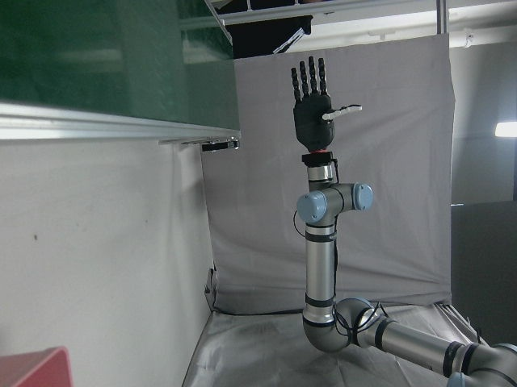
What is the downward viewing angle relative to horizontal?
5 degrees

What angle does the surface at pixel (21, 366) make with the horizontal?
86 degrees

